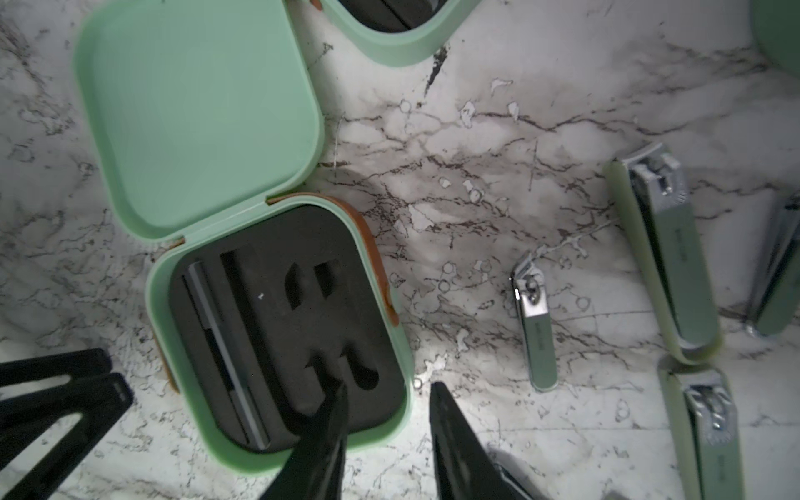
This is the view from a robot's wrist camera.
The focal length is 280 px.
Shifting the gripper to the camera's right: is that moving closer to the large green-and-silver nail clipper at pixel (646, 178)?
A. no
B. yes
B
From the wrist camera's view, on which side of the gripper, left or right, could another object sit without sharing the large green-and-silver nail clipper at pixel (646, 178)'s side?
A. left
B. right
A
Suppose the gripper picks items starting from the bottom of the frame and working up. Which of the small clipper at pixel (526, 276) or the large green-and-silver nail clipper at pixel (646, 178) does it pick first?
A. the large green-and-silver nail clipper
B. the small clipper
B
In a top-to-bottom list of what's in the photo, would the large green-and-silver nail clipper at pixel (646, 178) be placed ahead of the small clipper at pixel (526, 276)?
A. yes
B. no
A
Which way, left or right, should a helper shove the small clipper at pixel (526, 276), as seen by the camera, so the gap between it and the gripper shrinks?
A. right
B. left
B
